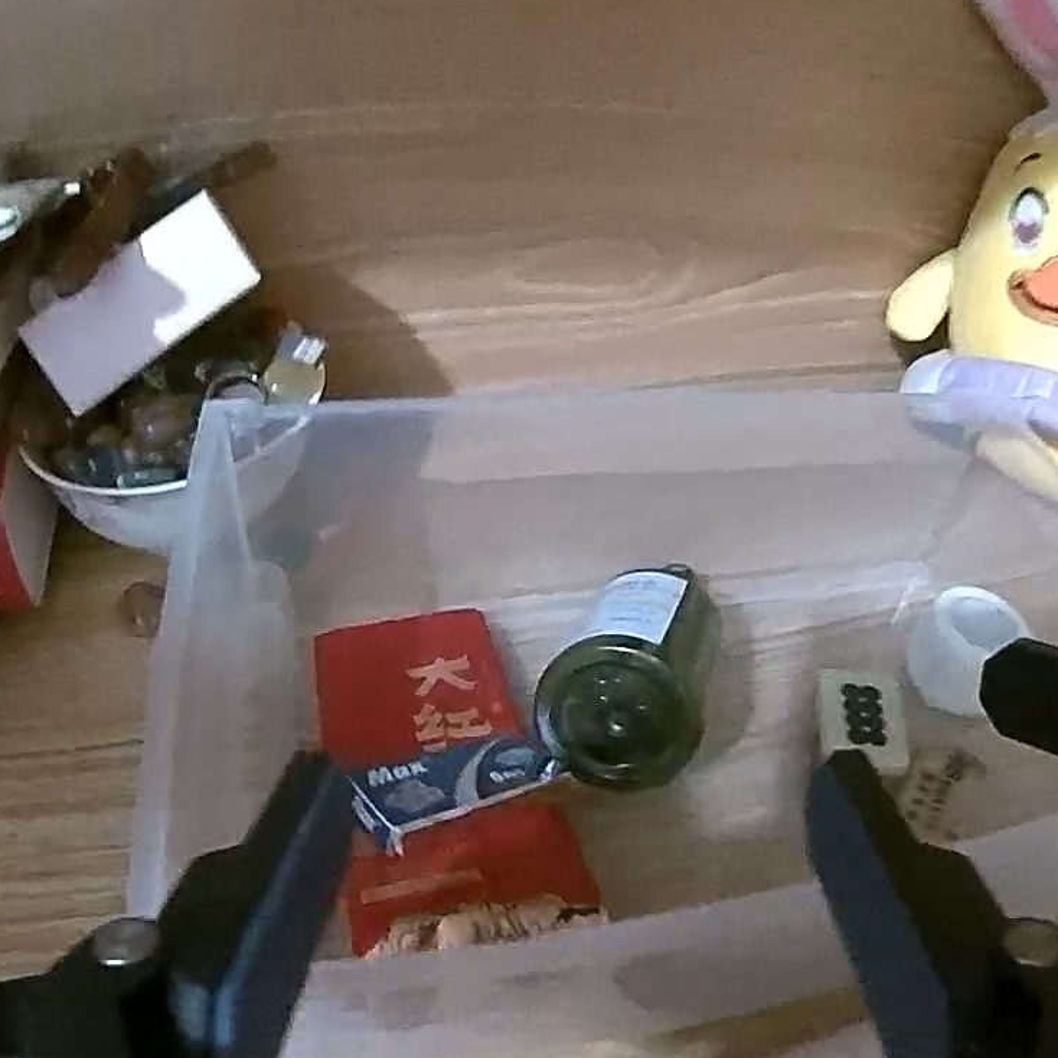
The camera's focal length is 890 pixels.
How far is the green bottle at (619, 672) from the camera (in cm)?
21.1
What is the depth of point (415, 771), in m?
0.201
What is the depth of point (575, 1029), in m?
0.169
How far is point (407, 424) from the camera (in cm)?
23.7
